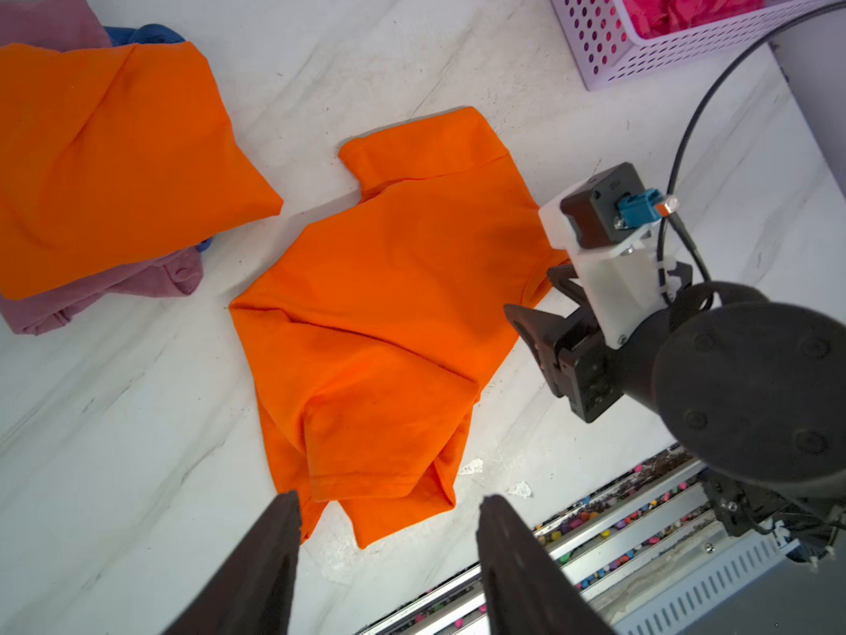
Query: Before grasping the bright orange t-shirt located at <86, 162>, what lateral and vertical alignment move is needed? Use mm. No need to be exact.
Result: 236 to the left / 62 up
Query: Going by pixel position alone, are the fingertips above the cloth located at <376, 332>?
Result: no
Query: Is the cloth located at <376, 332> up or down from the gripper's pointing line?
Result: down
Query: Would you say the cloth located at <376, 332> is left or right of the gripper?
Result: left
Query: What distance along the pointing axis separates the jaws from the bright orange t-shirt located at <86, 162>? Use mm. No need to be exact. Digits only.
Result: 230
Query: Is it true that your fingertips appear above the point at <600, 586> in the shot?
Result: yes
